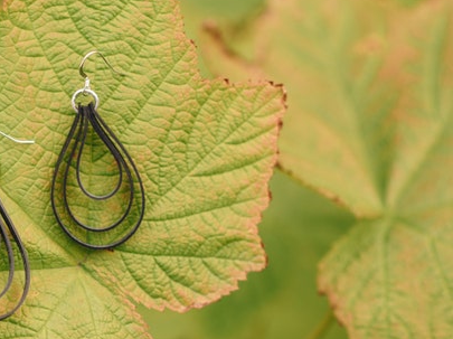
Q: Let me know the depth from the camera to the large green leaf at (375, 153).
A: approx. 42.1 centimeters
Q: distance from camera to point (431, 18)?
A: approx. 42.8 centimeters
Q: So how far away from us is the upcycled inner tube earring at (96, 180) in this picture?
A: approx. 34.5 centimeters
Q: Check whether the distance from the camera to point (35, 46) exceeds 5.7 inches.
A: yes
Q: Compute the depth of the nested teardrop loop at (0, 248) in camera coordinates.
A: approx. 34.0 centimeters
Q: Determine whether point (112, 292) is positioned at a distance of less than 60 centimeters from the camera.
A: yes
